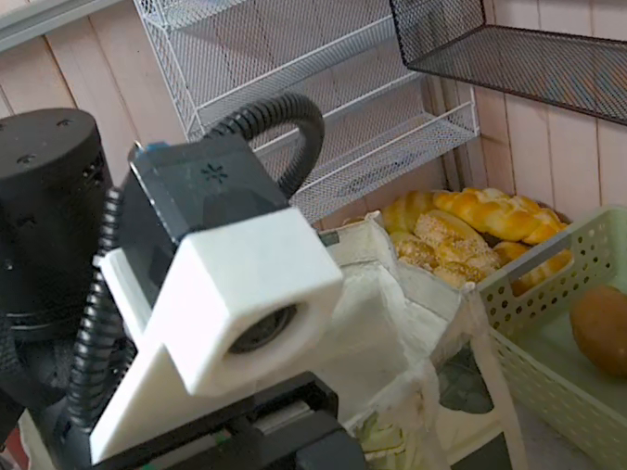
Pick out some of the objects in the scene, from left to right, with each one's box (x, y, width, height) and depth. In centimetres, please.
1. yellow bread loaf: [380, 191, 58, 43], 84.0 cm
2. brown bread roll: [413, 210, 74, 38], 73.0 cm
3. yellow bread loaf: [414, 210, 83, 61], 70.2 cm
4. yellow bread loaf: [433, 188, 132, 57], 73.1 cm

